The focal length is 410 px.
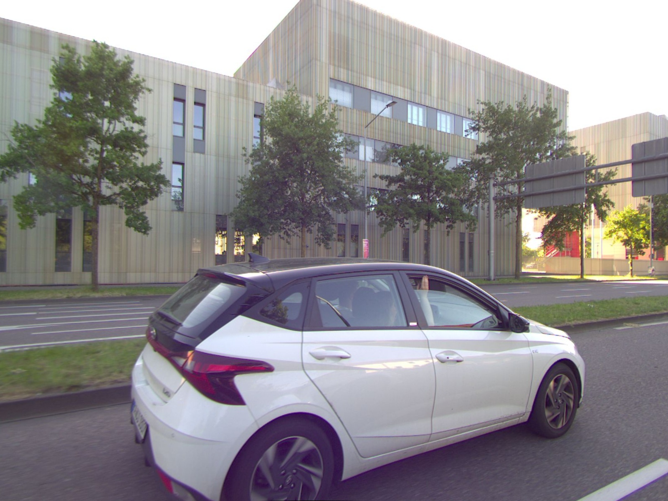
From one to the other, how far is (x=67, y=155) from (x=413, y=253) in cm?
2801

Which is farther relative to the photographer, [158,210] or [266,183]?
[158,210]

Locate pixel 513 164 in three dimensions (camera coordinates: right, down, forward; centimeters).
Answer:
(1285, -593, 3029)

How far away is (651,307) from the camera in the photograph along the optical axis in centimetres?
1101

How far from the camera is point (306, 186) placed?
21804 millimetres

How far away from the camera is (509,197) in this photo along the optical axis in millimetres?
36255

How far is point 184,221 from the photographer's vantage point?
25774 mm

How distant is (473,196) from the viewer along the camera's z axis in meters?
35.7

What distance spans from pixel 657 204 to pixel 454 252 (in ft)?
90.8

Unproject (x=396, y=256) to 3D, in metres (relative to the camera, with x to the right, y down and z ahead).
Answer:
(5.39, 0.53, 36.05)

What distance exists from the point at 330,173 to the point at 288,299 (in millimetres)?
18249

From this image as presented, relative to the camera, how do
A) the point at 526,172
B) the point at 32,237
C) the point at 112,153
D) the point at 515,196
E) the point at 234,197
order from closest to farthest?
1. the point at 112,153
2. the point at 32,237
3. the point at 234,197
4. the point at 526,172
5. the point at 515,196

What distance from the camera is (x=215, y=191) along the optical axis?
88.6ft

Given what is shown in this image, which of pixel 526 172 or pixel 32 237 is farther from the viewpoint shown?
pixel 526 172

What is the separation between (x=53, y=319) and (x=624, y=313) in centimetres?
1332

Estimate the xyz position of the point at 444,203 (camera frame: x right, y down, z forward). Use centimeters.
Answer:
(789, -319, 2992)

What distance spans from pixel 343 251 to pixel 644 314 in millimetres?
23364

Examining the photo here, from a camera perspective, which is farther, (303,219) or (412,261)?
(412,261)

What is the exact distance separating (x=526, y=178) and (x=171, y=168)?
25.1 metres

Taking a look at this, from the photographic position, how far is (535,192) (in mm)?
29753

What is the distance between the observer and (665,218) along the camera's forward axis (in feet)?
158

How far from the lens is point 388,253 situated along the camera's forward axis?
3553 cm

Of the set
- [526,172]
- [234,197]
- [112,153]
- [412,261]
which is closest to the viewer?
[112,153]
